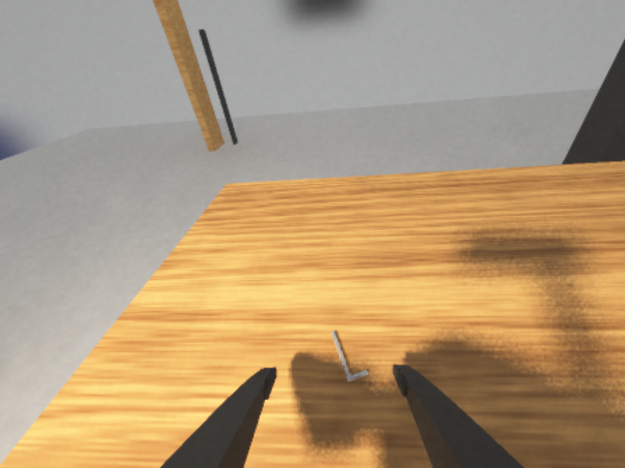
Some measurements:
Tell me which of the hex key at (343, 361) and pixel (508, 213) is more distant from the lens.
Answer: Pixel (508, 213) is farther.
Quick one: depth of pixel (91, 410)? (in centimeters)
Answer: Approximately 16.6 centimeters.
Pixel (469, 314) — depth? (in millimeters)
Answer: 180 millimeters, roughly.
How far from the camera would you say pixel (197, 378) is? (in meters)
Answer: 0.172 meters from the camera.
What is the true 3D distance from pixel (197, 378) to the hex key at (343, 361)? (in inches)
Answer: I get 3.9 inches.
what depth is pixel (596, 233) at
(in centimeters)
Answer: The depth is 23.0 centimeters.
